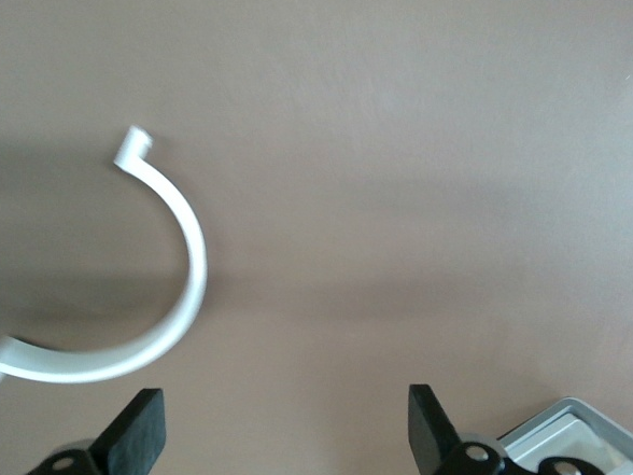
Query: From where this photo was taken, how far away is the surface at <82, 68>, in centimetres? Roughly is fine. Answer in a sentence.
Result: The surface at <82, 68> sits 25 centimetres from the camera.
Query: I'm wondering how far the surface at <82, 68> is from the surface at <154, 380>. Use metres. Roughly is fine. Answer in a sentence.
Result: The surface at <82, 68> lies at a distance from the surface at <154, 380> of about 0.22 metres.
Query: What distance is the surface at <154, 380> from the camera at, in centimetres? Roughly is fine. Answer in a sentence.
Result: The surface at <154, 380> sits 32 centimetres from the camera.
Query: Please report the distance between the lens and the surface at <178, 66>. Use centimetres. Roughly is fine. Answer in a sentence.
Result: From where the picture was taken, the surface at <178, 66> is about 26 centimetres away.
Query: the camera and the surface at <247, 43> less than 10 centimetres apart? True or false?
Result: false
